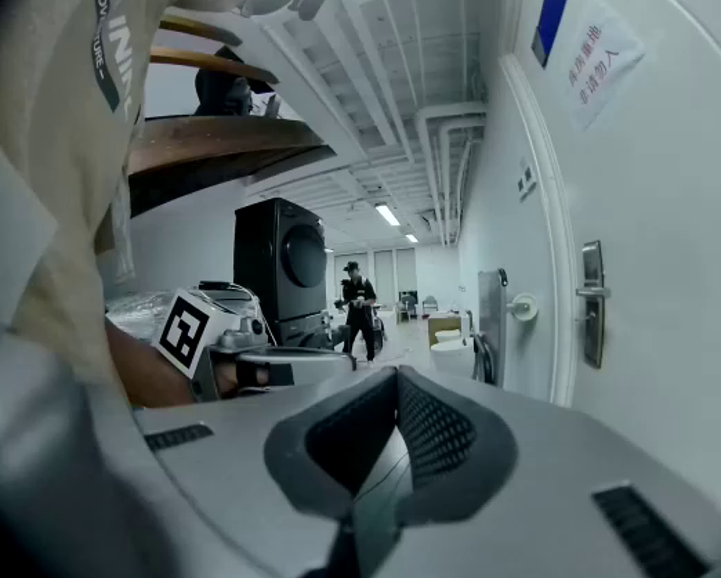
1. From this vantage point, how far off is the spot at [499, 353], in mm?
It's roughly 759 millimetres from the lens.
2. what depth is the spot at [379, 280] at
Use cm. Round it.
Around 437 centimetres.
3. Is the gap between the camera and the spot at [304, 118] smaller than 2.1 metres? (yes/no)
Yes
